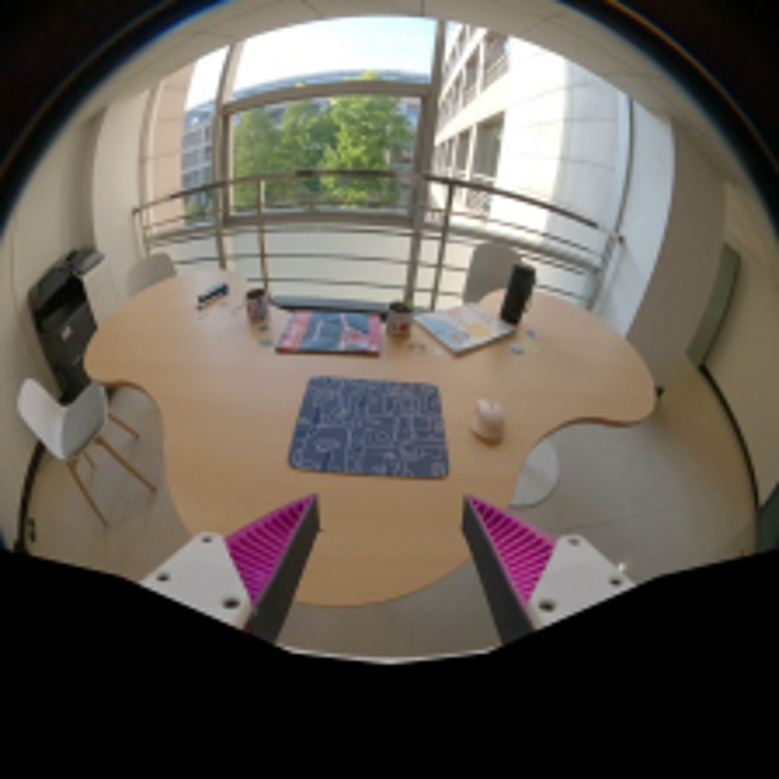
* **the white notebook @ 464,328 z-depth (inches):** 36.1
* **the colourful book @ 332,332 z-depth (inches):** 33.6
* **the small cup @ 255,304 z-depth (inches):** 33.0
* **the dark blue patterned mouse mat @ 366,429 z-depth (inches):** 24.1
* **the round wooden table @ 210,401 z-depth (inches):** 24.6
* **the dark blue patterned mouse mat @ 366,429 width, estimated (inches):** 11.9
